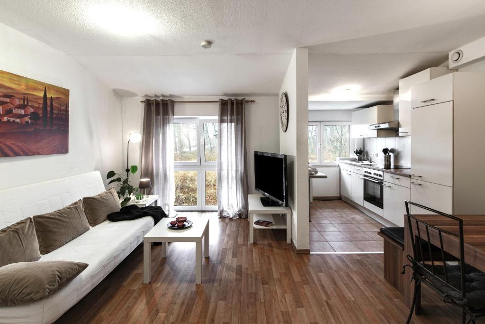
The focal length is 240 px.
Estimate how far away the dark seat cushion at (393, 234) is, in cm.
218.4
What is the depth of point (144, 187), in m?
3.965
